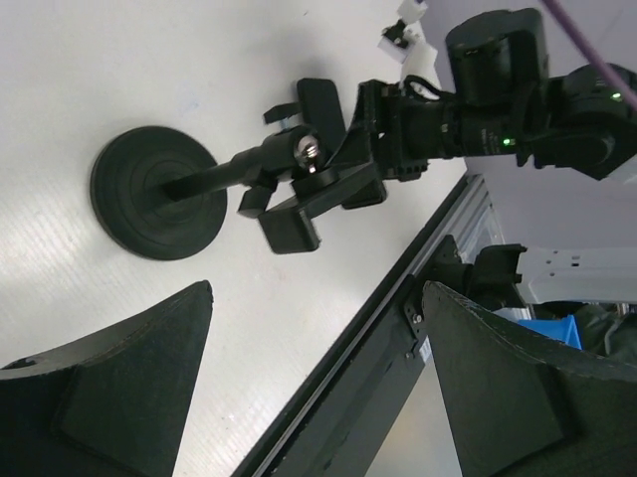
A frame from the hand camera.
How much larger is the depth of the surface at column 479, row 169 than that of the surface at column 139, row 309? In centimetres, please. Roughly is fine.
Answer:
About 49 centimetres
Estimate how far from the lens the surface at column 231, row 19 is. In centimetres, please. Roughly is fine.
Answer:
About 38 centimetres
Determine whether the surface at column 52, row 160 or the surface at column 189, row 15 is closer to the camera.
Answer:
The surface at column 52, row 160
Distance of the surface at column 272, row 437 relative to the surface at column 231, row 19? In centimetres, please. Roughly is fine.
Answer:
About 42 centimetres
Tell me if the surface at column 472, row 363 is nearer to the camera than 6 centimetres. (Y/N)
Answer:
N
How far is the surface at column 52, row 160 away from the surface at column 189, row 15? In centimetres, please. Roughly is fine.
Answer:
About 18 centimetres
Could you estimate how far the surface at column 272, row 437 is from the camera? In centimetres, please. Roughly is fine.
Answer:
About 40 centimetres
